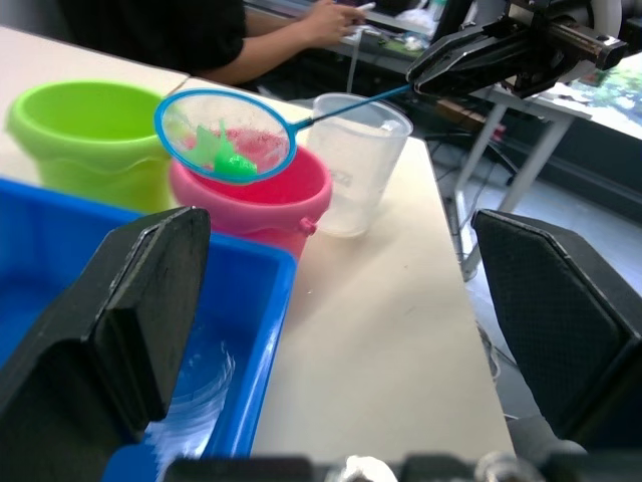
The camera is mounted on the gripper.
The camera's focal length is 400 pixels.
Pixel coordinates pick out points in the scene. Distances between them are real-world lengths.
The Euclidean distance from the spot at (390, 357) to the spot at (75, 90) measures 12 in.
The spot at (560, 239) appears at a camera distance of 3 in.
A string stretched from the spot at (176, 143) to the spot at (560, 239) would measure 8 in.
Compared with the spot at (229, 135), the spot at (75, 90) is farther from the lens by 2 in.
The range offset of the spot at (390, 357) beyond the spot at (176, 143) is 3 in.
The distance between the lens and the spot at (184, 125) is 9 in.
